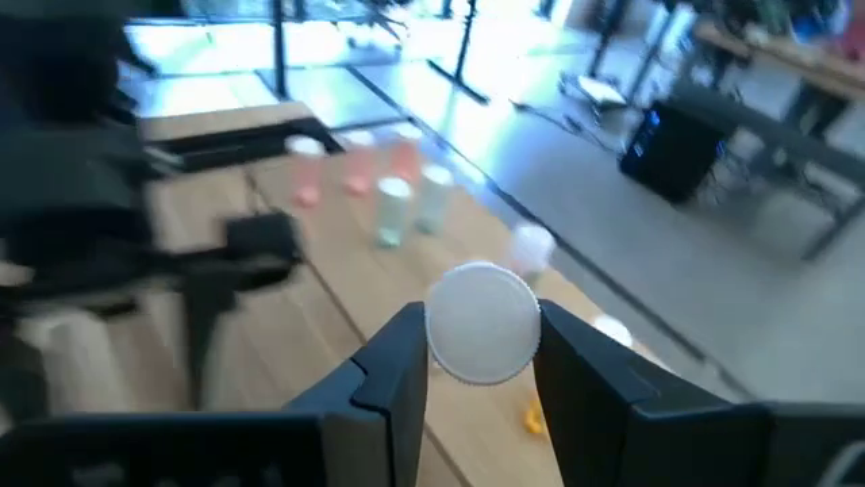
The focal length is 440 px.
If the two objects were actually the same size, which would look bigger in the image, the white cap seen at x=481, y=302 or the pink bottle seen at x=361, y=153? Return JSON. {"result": "the white cap"}
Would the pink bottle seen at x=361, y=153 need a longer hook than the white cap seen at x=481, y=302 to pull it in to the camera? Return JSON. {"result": "yes"}
